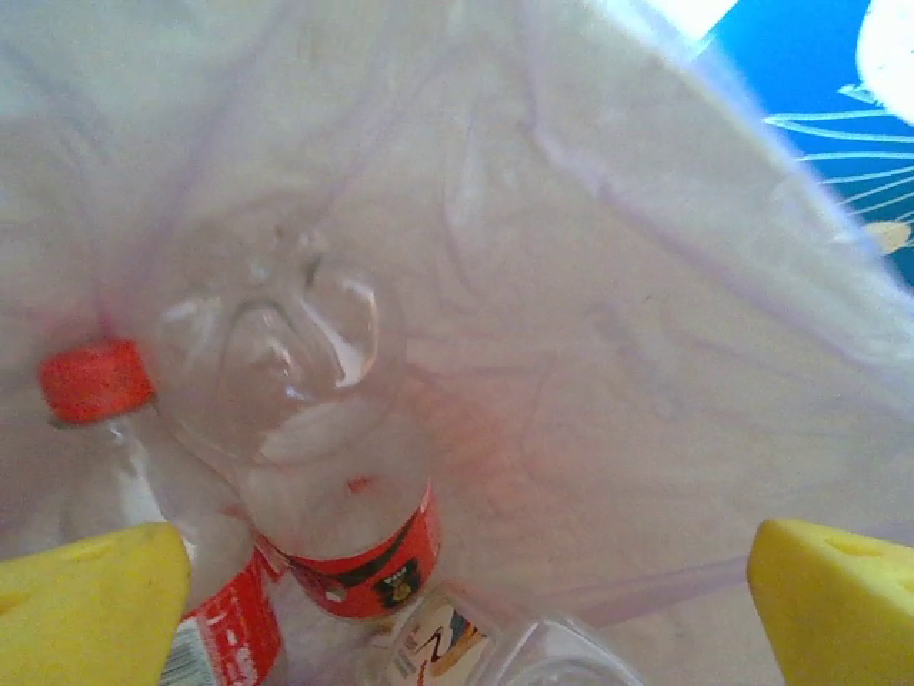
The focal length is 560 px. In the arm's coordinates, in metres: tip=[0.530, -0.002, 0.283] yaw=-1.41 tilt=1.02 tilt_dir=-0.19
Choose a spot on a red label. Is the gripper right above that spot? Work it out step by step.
Red label: at (357, 588)
Where the gripper would land: (278, 596)
Error right in the image: about 0.029 m
Error up in the image: about 0.003 m
Image right, in the arm's axes = (cos(yaw), sin(yaw)) = (cos(-1.41), sin(-1.41)) = (0.160, -0.987)
Image up, in the arm's axes = (-sin(yaw), cos(yaw)) = (0.987, 0.160)
Move = error right * image right + error up * image up = 0.029 * (0.160, -0.987) + 0.003 * (0.987, 0.160) = (0.008, -0.028) m
Target = tip + move = (0.530, -0.002) + (0.008, -0.028) = (0.538, -0.030) m
Distance to move = sqrt(0.008^2 + (-0.028)^2) = 0.029 m
Lined up (within 0.02 m)? 0.029 >= 0.02, so no
